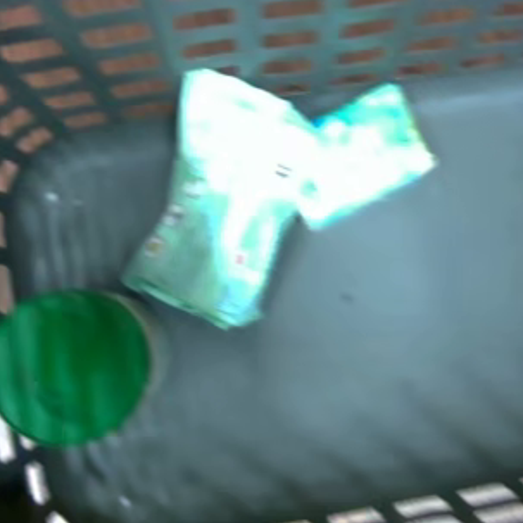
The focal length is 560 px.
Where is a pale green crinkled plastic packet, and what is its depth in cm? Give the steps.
Position in the image: (251, 147)
Edge pixels: (196, 312), (263, 93)
Apparent size = sqrt((263 - 196)^2 + (312 - 93)^2) = 229 px
Actual size: about 11.5 cm
Distance from the camera = focal length * actual size / apparent size = 560 * 11.5 / 229 = 28.1 cm
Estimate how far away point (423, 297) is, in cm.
32.7
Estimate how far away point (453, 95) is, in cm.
32.3
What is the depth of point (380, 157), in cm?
29.3
